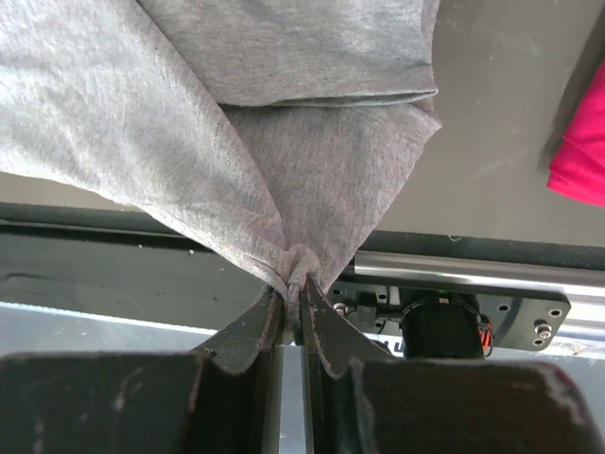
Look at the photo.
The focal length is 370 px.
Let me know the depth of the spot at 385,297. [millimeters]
331 mm.
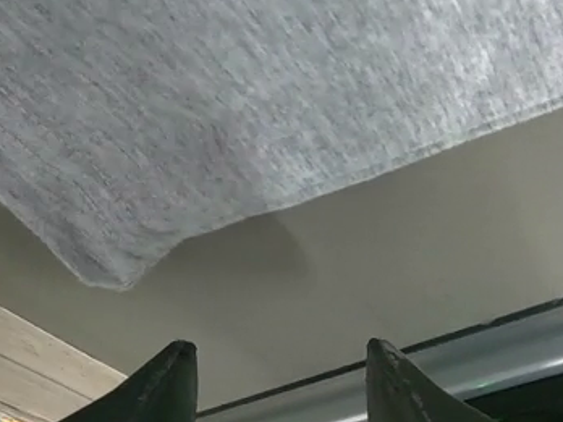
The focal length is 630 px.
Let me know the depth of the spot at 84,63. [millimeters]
115 mm.
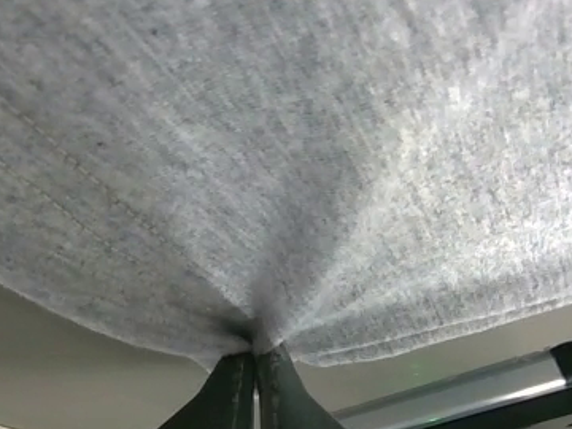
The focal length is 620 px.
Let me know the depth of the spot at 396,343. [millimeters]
145 mm.
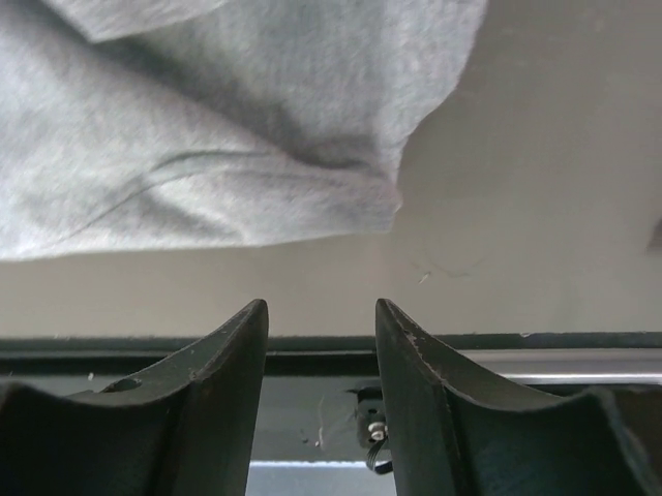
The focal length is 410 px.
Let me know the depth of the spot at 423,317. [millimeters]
225 mm.
